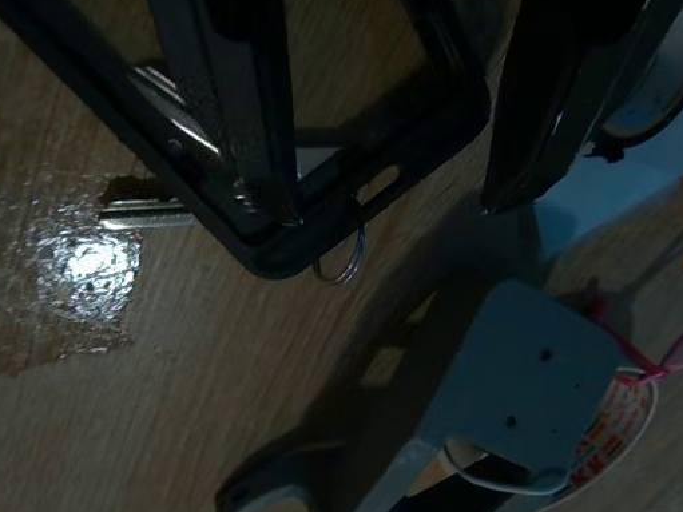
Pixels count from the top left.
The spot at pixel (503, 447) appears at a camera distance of 13.2 cm.
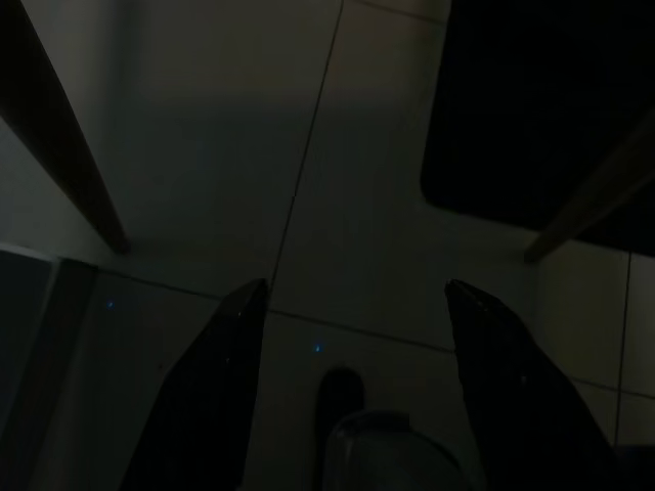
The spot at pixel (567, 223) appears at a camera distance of 55.0 cm.
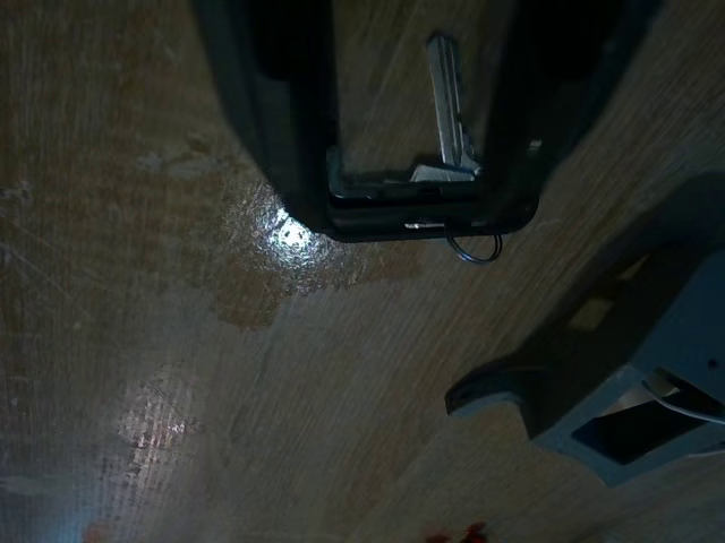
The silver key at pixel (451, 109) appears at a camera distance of 12.2 cm.
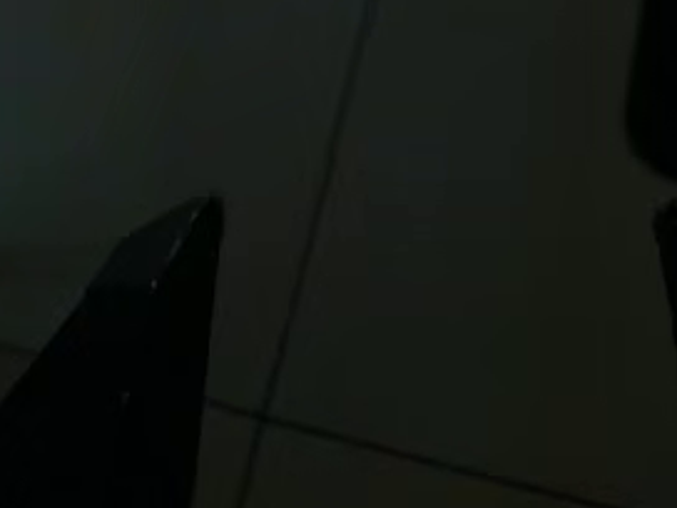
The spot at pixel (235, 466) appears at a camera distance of 69.6 cm.
